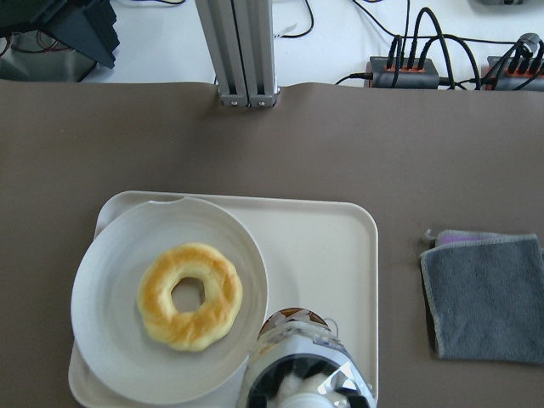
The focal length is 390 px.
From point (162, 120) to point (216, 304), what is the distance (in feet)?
0.764

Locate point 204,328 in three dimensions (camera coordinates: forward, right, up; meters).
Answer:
(0.380, -0.066, -0.122)

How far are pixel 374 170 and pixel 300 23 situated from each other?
1.031 feet

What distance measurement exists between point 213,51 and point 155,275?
22.8 cm

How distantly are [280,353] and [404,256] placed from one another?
265mm

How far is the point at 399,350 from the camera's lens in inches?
15.64

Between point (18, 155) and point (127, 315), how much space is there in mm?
240

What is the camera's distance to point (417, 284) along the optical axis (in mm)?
415

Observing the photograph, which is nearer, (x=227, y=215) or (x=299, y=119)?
(x=227, y=215)

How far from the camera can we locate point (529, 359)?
15.11 inches

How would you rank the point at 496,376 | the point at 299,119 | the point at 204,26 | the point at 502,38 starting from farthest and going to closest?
the point at 502,38 → the point at 299,119 → the point at 496,376 → the point at 204,26

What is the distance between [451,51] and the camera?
604mm

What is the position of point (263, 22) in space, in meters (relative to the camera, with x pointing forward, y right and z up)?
(0.340, -0.009, 0.156)

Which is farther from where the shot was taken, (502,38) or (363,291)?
(502,38)

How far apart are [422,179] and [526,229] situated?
0.397 ft

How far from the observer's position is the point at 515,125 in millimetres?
459

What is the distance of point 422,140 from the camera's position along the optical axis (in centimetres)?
45.8

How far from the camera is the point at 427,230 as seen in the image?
1.378ft

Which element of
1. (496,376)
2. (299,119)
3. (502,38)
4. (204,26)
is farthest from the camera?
(502,38)

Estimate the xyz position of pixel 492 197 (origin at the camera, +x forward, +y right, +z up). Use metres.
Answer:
(0.437, 0.244, 0.006)

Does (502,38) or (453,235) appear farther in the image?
(502,38)

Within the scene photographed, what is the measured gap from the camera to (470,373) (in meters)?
0.390

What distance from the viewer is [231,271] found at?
0.396m
